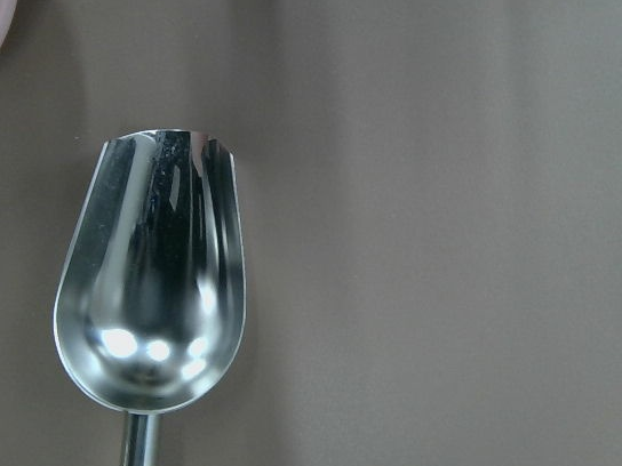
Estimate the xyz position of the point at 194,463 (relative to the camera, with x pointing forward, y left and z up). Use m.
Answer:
(0.310, 0.068, -0.135)

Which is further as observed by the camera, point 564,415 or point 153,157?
point 564,415

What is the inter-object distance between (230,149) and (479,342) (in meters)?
0.177

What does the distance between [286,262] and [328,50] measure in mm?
120

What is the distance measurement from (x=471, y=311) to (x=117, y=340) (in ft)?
0.631

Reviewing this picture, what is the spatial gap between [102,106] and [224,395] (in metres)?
0.180

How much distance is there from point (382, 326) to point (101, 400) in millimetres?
153

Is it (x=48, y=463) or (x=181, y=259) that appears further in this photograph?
(x=48, y=463)

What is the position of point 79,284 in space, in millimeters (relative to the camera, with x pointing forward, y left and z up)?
(270, 120, -27)

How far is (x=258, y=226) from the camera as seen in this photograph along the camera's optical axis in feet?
0.981

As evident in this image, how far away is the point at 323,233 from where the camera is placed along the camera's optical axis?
11.72 inches

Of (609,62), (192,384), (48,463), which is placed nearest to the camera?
(192,384)

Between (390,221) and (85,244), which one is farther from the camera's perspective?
(390,221)

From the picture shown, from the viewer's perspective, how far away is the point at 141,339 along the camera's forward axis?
27.4cm

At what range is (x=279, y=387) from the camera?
1.002 ft

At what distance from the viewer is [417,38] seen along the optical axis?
0.288 m

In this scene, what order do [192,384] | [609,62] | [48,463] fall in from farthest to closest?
[48,463], [609,62], [192,384]

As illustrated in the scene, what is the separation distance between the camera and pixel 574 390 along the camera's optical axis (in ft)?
0.989

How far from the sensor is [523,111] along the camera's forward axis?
290 millimetres

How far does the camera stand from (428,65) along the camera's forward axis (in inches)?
11.39

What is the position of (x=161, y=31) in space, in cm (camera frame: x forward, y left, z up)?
(29.1, 8.3, 11.3)

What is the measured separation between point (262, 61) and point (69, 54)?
0.110 metres

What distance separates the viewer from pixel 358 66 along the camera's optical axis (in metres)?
0.290
